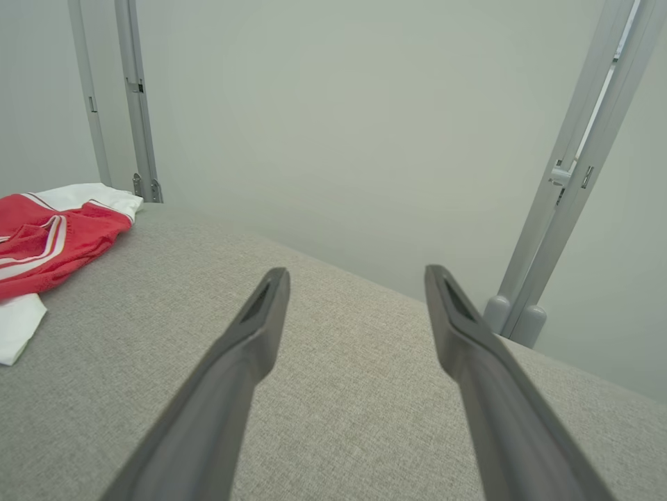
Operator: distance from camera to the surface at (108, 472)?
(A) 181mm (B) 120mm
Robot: A
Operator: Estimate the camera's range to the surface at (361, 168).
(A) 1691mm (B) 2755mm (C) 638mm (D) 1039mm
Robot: C
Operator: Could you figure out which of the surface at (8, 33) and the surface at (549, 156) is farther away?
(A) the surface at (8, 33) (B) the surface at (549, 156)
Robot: A
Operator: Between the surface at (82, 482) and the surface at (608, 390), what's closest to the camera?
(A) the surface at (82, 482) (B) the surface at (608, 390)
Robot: A
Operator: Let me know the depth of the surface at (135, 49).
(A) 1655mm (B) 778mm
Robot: B
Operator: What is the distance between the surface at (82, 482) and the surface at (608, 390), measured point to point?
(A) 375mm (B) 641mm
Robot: A
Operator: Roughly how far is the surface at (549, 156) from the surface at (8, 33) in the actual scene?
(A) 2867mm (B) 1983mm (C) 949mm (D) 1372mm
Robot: C
